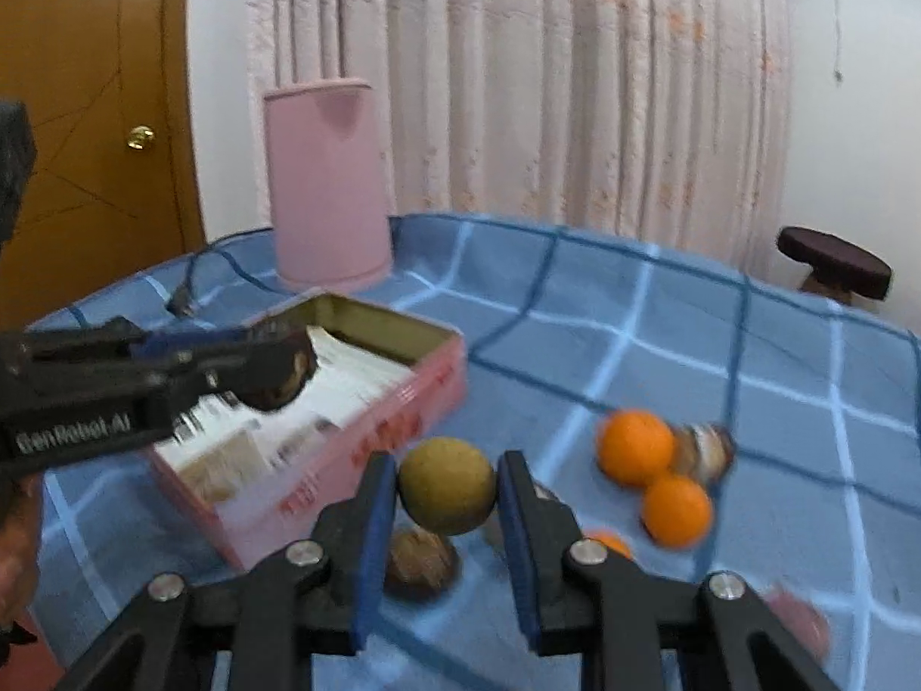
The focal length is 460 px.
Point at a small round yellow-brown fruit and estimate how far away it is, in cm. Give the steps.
Pixel: (445, 478)
Opposite edges: (447, 437), (447, 535)
Size in pixels = 535 - 437 = 98 px
Actual size ≈ 2.6 cm
Distance from the camera = focal length × actual size / size in pixels = 460 × 2.6 / 98 = 12.2 cm
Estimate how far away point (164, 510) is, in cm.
22.2
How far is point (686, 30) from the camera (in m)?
1.274
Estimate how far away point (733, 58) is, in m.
1.455
